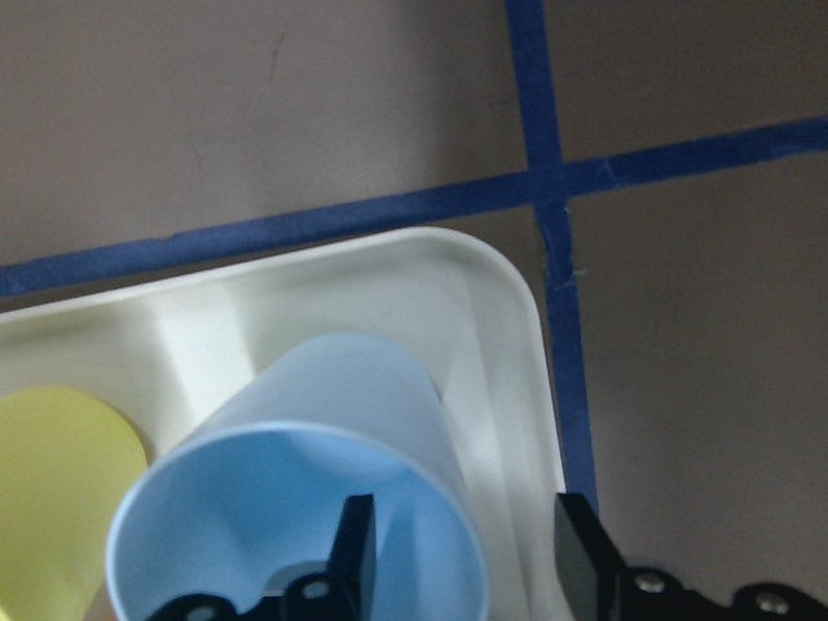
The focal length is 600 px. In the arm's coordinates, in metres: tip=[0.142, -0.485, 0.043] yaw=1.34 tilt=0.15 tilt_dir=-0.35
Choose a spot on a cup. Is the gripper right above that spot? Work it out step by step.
Cup: at (234, 514)
Where the gripper would land: (464, 527)
Error right in the picture ~ -0.062 m
Error up in the picture ~ 0.005 m
Picture right, in the arm's axes = (cos(yaw), sin(yaw)) = (cos(1.34), sin(1.34)) = (0.229, 0.973)
Picture up, in the arm's axes = (-sin(yaw), cos(yaw)) = (-0.973, 0.229)
Move = error right * picture right + error up * picture up = -0.062 * (0.229, 0.973) + 0.005 * (-0.973, 0.229) = (-0.019, -0.059) m
Goal = tip + move = (0.142, -0.485) + (-0.019, -0.059) = (0.123, -0.544) m
Distance to move = sqrt((-0.019)**2 + (-0.059)**2) = 0.062 m
Lined up (within 0.02 m)? 0.062 >= 0.02, so no
